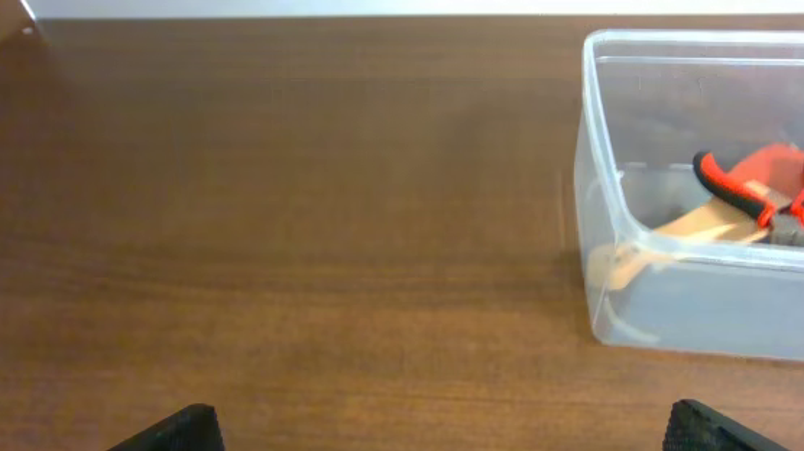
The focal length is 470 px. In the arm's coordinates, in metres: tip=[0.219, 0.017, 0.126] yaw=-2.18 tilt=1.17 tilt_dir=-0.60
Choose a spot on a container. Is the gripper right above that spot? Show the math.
Container: pixel (691, 91)
Going straight down, the gripper lands: below the image
Gap right in the image ≈ 0.163 m
Gap up in the image ≈ 0.254 m
Image right, in the arm's axes = (cos(yaw), sin(yaw)) = (cos(-2.18), sin(-2.18)) = (-0.572, -0.820)
Image up, in the arm's axes = (-sin(yaw), cos(yaw)) = (0.820, -0.572)
Move = gap right × image right + gap up × image up = 0.163 × (-0.572, -0.820) + 0.254 × (0.820, -0.572) = (0.115, -0.279) m
Target = tip + move = (0.219, 0.017) + (0.115, -0.279) = (0.334, -0.262) m
Distance to move = √(0.115² + (-0.279)²) = 0.302 m
Lined up (within 0.02 m)? 0.302 ≥ 0.02, so no
